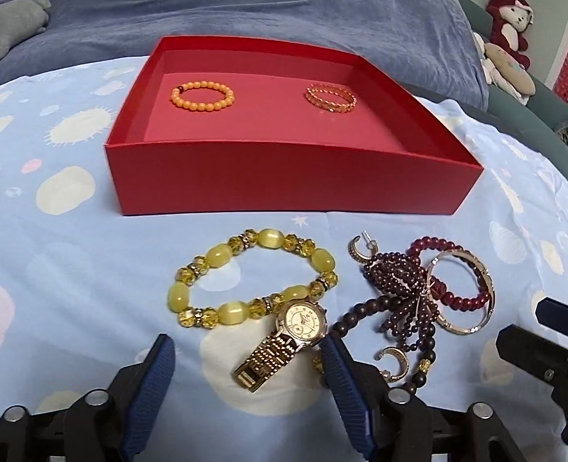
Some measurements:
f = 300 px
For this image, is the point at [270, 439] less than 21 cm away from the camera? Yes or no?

yes

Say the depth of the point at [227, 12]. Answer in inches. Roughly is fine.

roughly 33 in

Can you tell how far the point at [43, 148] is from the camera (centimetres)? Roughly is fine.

roughly 19 cm

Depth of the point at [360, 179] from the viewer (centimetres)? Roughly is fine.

roughly 17 cm

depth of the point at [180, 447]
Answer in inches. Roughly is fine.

roughly 3 in

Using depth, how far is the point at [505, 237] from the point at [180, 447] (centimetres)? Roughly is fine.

roughly 28 cm

